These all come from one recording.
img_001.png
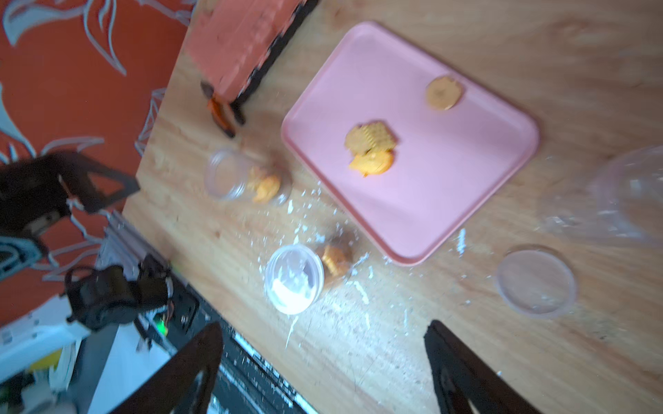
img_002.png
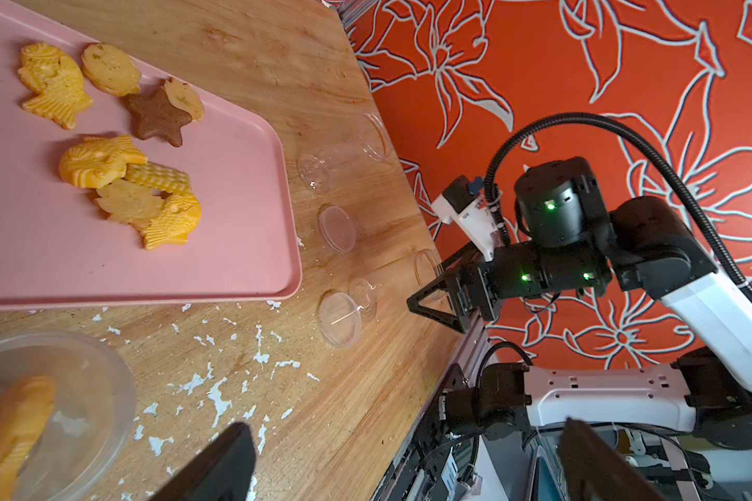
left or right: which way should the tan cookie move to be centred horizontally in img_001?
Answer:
Left
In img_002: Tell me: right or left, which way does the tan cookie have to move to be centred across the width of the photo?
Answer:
Right
